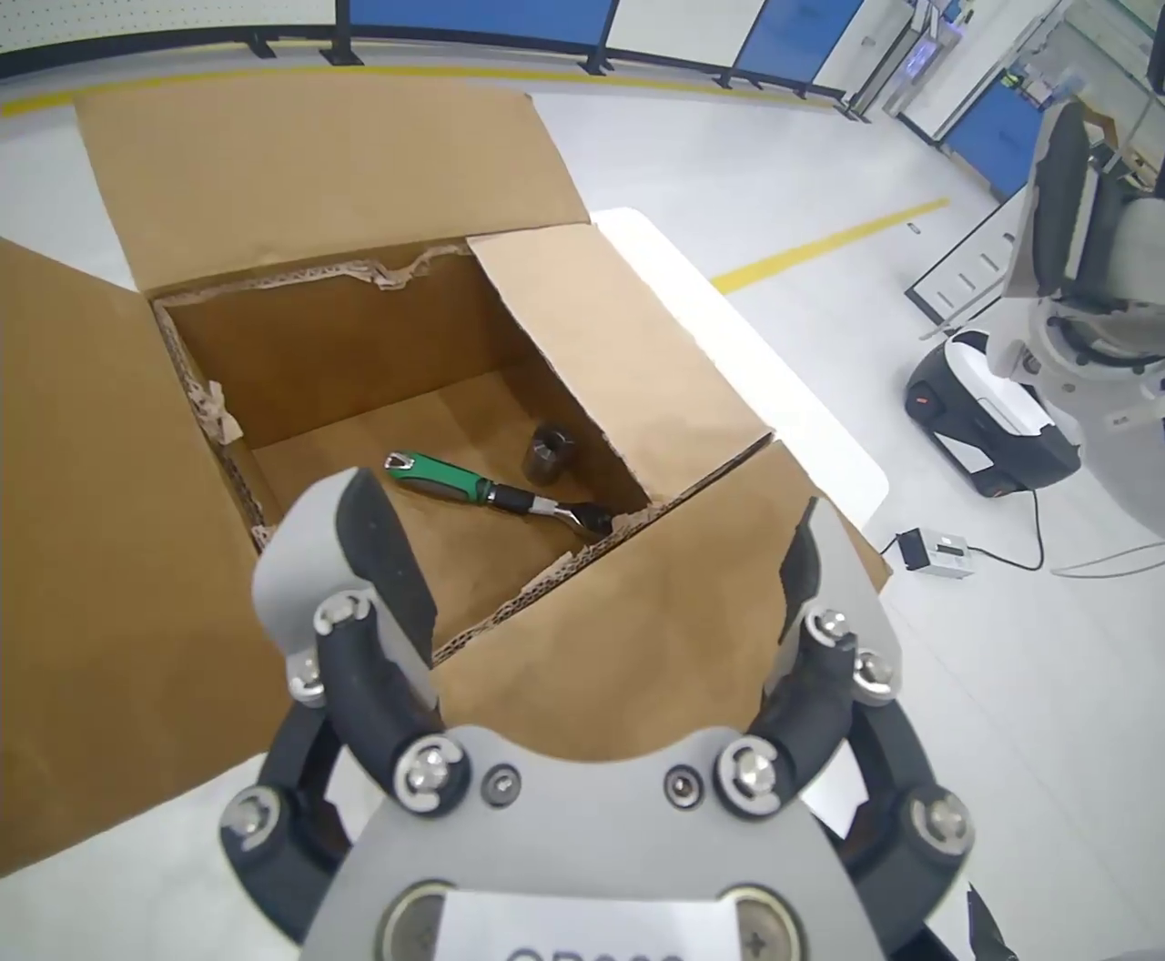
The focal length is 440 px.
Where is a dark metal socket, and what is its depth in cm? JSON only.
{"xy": [551, 452], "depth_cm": 37.5}
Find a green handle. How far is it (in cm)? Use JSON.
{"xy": [439, 479], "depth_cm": 35.0}
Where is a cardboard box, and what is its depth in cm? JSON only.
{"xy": [366, 365], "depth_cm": 33.3}
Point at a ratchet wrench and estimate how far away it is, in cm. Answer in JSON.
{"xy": [493, 492], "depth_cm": 36.8}
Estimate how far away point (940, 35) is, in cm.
407.5
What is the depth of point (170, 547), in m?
0.158
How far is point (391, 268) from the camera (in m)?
0.280
